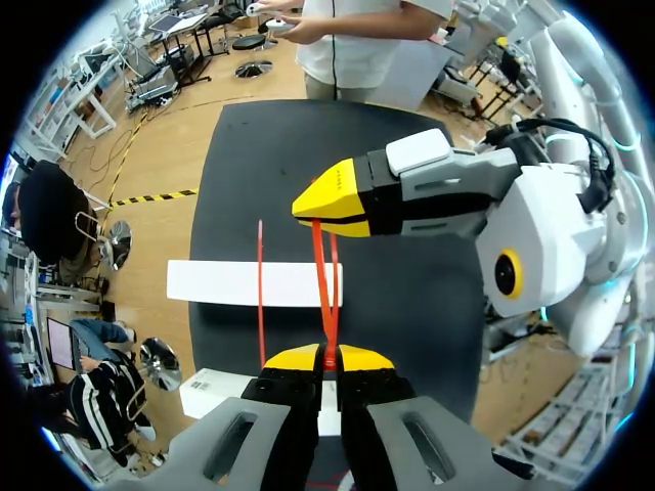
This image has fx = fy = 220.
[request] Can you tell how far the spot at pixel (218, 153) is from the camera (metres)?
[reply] 0.429 m
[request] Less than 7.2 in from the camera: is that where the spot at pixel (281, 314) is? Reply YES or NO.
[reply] NO
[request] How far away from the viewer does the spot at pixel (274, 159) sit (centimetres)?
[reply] 44.4 cm
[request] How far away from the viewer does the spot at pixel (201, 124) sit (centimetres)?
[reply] 125.1 cm
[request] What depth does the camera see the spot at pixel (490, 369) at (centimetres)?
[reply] 117.8 cm
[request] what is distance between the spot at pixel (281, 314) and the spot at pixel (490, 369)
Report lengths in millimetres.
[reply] 1749 mm
